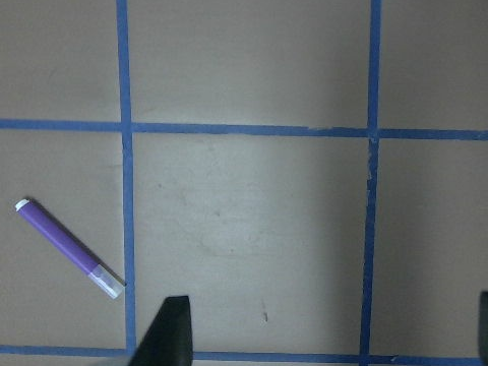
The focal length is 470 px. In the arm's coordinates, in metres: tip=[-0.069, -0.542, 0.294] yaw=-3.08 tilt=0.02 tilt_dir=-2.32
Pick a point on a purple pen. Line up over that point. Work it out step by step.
Purple pen: at (26, 208)
Going straight down, the gripper lands at: (305, 163)
Error right in the image ≈ -0.275 m
Error up in the image ≈ -0.040 m
Image right, in the arm's axes = (cos(yaw), sin(yaw)) = (cos(-3.08), sin(-3.08)) = (-0.998, -0.062)
Image up, in the arm's axes = (-sin(yaw), cos(yaw)) = (0.062, -0.998)
Move = error right * image right + error up * image up = -0.275 * (-0.998, -0.062) + (-0.040) * (0.062, -0.998) = (0.272, 0.057) m
New position = tip + move = (-0.069, -0.542) + (0.272, 0.057) = (0.203, -0.485) m
Length of the move = sqrt(0.272^2 + 0.057^2) = 0.278 m
Lined up to begin with (within 0.02 m)? 0.278 >= 0.02, so no
